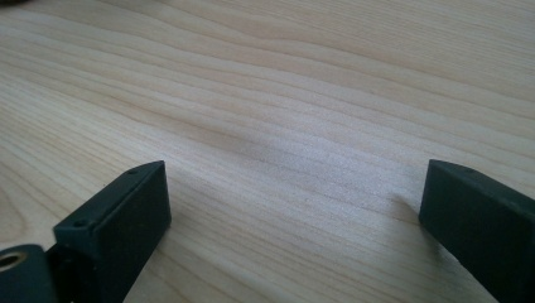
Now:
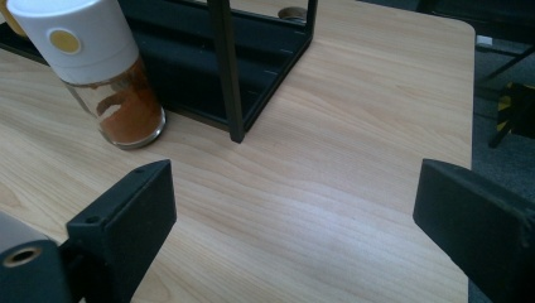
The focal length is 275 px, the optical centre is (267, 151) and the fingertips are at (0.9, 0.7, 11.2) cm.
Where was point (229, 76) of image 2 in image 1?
out of view
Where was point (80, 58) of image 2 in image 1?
out of view
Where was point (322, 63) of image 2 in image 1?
out of view
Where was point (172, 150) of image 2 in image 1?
[65, 7]
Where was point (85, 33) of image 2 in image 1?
out of view
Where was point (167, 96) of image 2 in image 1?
out of view
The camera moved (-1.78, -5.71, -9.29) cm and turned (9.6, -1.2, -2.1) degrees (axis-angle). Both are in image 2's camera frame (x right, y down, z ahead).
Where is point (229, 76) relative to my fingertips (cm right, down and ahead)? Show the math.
In image 1: out of view, so can't triangulate
Estimated depth ≈ 20.1 cm
Right of the camera = (x - centre x) · depth / focal length = (229 - 267) · 20.1 / 275 = -2.8 cm
Down from the camera = (y - centre y) · depth / focal length = (76 - 151) · 20.1 / 275 = -5.5 cm
Offset = (right, down, depth) - fingertips = (-2.8, -5.5, 20.1) - (0.9, 0.7, 11.2) = (-3.7, -6.2, 8.9) cm
Between the fingers? no
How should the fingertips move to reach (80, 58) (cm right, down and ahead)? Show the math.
In image 1: out of view, so can't triangulate
Estimated depth ≈ 17.5 cm
Right of the camera = (x - centre x) · depth / focal length = (80 - 267) · 17.5 / 275 = -11.9 cm
Down from the camera = (y - centre y) · depth / focal length = (58 - 151) · 17.5 / 275 = -5.9 cm
Offset = (right, down, depth) - fingertips = (-11.9, -5.9, 17.5) - (0.9, 0.7, 11.2) = (-12.8, -6.6, 6.3) cm
Between the fingers? no
